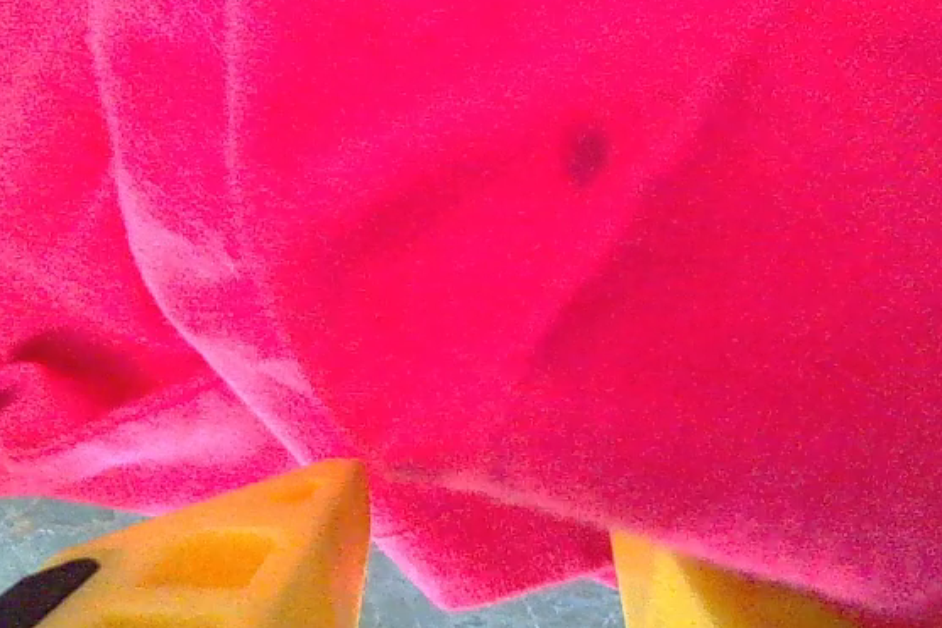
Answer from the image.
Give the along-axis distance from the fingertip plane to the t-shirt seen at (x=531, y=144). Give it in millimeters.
31
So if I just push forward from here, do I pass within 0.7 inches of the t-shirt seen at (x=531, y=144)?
no
